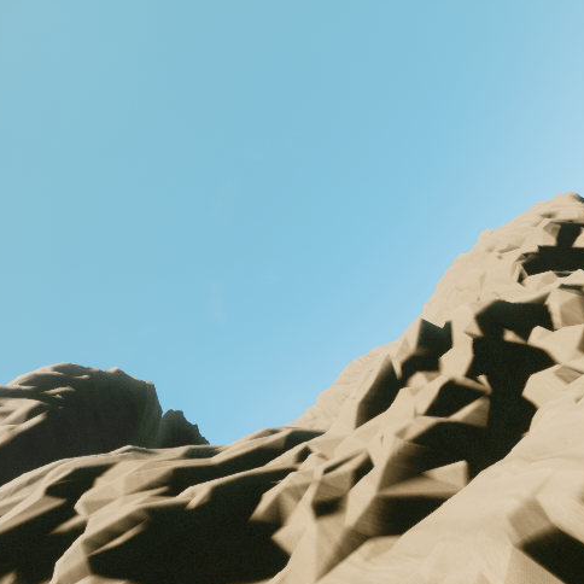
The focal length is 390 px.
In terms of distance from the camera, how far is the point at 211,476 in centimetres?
1249

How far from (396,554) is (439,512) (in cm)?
126

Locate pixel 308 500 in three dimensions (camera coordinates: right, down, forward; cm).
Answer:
(42, 512, 928)

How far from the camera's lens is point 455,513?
23.2 ft

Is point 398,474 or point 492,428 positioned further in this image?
point 492,428

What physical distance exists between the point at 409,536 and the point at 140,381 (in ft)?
158

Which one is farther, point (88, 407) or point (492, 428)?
point (88, 407)

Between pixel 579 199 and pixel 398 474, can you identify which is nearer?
pixel 398 474

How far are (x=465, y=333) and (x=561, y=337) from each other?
8.83 ft

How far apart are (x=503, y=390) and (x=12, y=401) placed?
39.5 m

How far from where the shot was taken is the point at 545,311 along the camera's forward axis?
1217 centimetres

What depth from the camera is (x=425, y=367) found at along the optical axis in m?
12.5

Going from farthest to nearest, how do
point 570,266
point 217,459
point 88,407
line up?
point 88,407, point 570,266, point 217,459

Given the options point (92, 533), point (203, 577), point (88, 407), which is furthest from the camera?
point (88, 407)

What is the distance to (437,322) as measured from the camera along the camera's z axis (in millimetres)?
20928

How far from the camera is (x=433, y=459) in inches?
366

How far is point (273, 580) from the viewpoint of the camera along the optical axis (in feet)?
26.9

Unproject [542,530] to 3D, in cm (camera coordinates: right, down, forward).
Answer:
(356, 339, 519)

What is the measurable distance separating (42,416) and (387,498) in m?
32.1

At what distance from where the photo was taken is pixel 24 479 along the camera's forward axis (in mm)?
13524

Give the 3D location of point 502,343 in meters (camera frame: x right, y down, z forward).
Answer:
(6.78, 1.68, 11.98)

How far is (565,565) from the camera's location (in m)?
4.84

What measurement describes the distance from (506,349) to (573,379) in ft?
6.94
